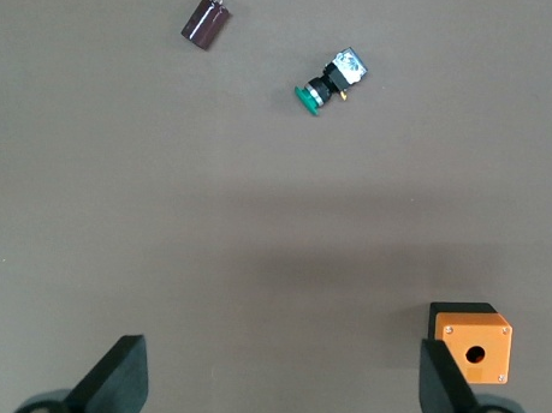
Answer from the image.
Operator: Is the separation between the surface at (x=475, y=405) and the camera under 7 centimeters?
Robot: No
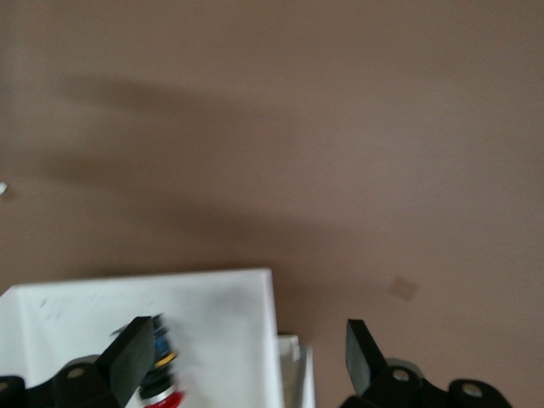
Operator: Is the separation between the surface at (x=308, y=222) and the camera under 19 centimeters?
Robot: No
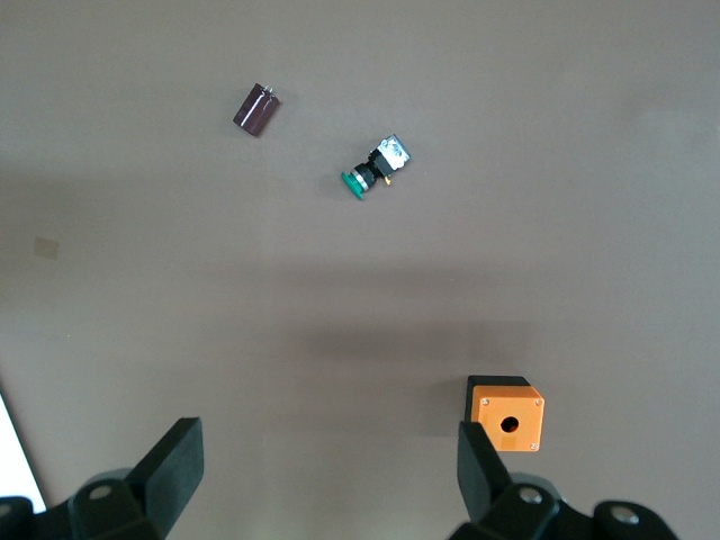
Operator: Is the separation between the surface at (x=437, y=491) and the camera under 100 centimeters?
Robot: Yes
